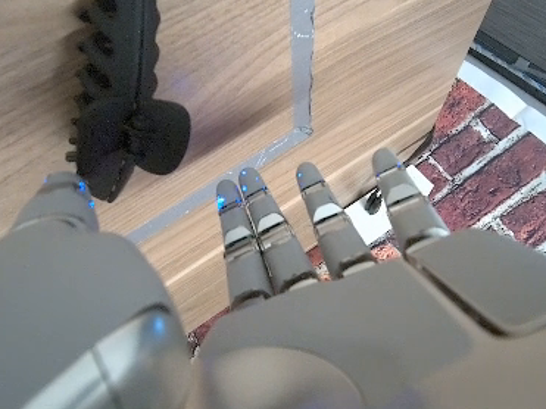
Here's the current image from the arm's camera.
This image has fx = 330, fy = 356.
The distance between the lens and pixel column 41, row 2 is 5.1in.
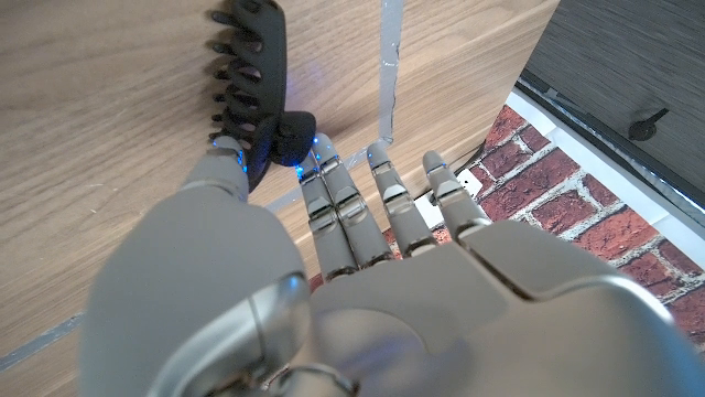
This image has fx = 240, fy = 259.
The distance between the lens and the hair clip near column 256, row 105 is 5.1in.
